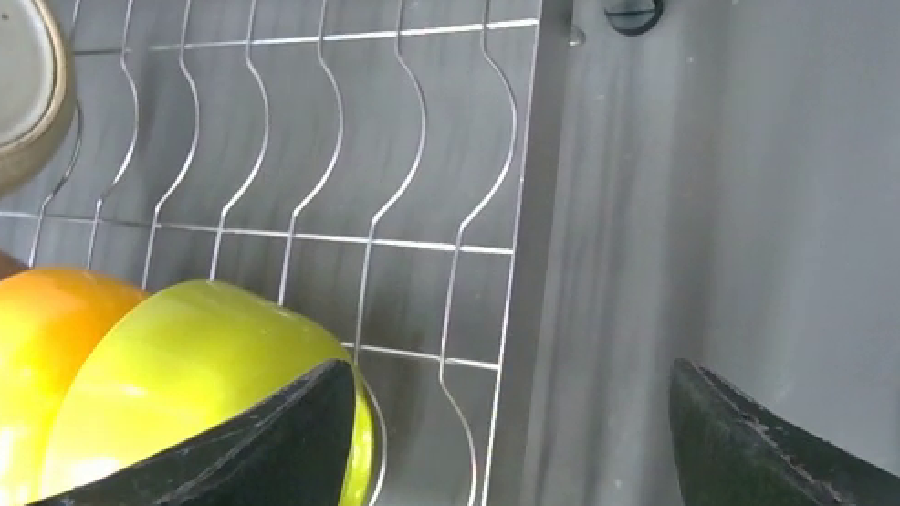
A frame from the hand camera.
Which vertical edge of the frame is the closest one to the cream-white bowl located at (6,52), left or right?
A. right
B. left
B. left
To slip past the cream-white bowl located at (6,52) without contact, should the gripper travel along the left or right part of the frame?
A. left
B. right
B. right
